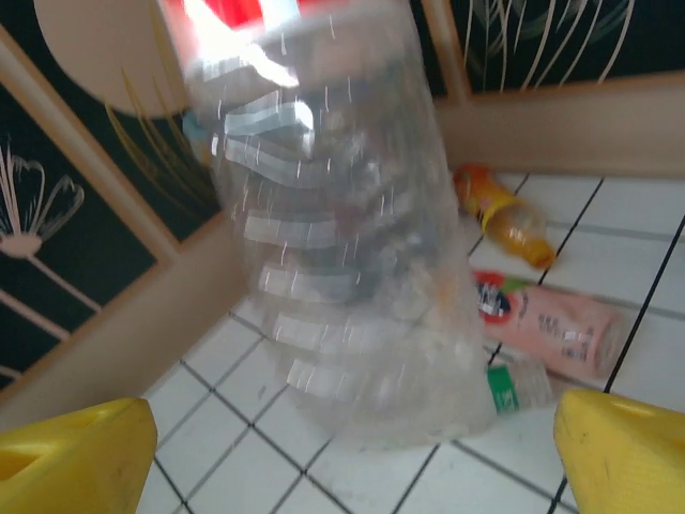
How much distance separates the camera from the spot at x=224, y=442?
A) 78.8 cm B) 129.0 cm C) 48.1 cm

C

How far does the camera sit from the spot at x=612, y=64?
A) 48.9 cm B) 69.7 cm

A

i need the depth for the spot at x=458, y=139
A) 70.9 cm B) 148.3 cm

A

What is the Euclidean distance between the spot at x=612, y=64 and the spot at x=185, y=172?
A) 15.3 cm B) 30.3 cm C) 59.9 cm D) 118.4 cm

C

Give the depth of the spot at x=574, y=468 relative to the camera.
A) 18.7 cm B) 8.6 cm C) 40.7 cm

B

